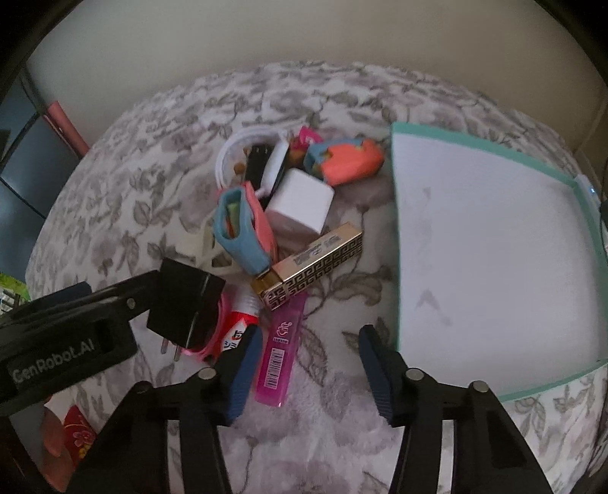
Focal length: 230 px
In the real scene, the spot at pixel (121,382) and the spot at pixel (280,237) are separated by 21.1 cm, point to point.
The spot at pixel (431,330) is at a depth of 13.9 cm.
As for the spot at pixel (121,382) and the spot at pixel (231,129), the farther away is the spot at pixel (231,129).
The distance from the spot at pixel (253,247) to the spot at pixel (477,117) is 36.2 cm.
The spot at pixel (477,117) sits 22.0 cm from the camera.
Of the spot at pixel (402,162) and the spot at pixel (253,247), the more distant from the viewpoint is the spot at pixel (402,162).
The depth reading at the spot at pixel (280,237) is 18.1 cm.
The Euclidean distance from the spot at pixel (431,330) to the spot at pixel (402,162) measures 15.4 cm.
